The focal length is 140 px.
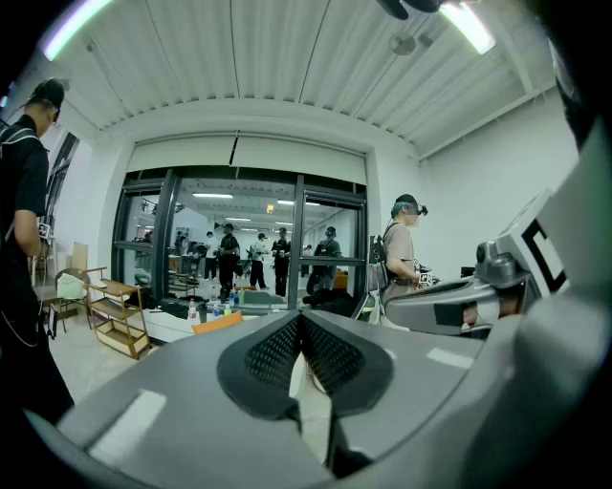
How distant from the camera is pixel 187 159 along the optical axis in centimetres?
130.9

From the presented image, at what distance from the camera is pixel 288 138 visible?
156.7 cm

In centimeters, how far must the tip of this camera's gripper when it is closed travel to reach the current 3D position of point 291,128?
195.7

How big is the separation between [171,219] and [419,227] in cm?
329.1

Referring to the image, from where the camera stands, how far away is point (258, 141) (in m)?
1.520

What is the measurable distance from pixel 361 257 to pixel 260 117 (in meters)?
2.123

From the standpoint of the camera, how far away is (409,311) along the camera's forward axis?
0.301 ft

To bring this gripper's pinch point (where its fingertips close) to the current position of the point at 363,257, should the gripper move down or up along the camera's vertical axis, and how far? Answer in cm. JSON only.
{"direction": "down", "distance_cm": 13.1}

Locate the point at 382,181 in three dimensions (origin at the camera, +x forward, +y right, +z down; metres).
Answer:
(1.609, 0.996, -0.775)

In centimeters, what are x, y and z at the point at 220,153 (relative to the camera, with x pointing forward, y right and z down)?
(140.5, -99.0, -106.7)

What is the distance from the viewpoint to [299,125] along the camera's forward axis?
1.412 meters

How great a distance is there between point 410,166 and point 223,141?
2686 millimetres

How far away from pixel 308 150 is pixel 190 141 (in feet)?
5.049

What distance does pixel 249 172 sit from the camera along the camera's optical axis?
67.97 inches

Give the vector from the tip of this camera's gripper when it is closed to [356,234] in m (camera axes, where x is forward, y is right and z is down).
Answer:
(1.811, 0.712, -0.172)

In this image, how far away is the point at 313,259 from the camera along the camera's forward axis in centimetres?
161.2

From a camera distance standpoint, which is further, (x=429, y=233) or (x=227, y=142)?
(x=429, y=233)

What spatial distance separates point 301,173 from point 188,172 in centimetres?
155.3

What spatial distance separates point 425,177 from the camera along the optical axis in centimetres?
181.3

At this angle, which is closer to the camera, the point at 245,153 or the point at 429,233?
the point at 245,153

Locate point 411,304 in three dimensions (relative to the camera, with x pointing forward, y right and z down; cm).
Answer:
(9.2, 8.4, 4.8)

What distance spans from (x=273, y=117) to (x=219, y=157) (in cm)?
77.9

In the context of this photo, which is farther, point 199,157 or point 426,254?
point 426,254

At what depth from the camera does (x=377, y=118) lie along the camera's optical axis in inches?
57.20

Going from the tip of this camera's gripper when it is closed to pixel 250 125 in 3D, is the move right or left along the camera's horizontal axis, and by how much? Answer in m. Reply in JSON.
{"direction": "left", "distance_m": 0.647}
